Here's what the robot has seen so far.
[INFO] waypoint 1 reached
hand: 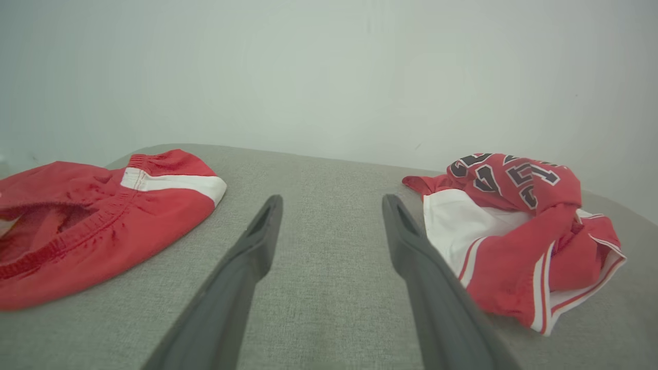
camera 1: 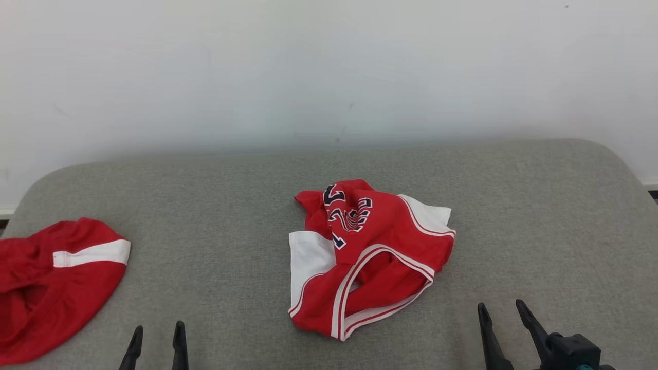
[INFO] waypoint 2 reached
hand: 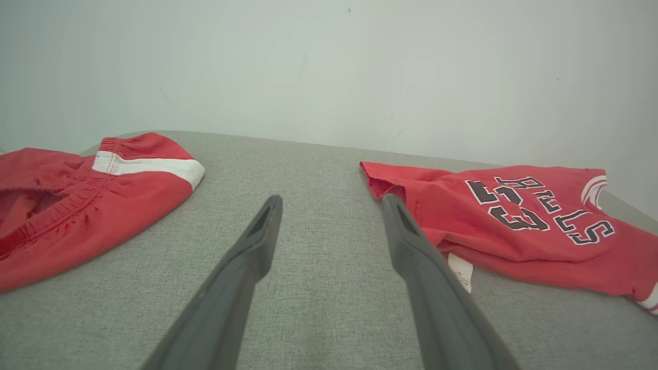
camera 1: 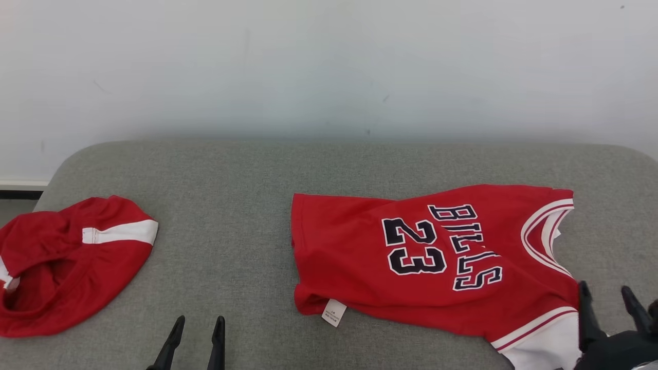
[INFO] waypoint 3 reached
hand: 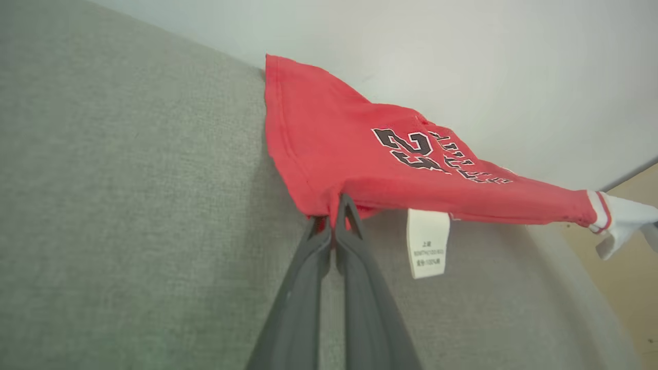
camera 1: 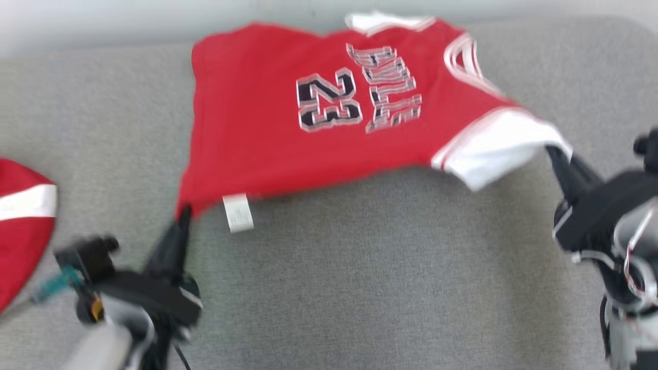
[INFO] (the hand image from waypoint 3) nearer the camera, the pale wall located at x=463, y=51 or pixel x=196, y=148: pixel x=196, y=148
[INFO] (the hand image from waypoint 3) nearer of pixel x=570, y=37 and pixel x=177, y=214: pixel x=177, y=214
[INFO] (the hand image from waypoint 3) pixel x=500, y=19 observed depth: 42.9 cm
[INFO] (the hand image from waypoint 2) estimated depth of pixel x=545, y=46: 56.7 cm
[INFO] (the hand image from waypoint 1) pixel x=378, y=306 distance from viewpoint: 21.2 cm
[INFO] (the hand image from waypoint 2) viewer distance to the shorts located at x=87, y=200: 23.0 cm
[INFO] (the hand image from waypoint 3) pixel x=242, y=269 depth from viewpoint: 13.5 cm
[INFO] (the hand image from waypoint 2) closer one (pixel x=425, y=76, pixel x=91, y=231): pixel x=91, y=231
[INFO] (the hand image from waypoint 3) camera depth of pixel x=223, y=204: 15.3 cm
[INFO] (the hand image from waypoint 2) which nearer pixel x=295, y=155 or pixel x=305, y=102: pixel x=295, y=155
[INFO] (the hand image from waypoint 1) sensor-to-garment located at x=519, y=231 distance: 21.1 cm
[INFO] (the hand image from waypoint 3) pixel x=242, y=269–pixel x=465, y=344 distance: 18.0 cm
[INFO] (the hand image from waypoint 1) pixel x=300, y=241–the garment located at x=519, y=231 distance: 20.2 cm
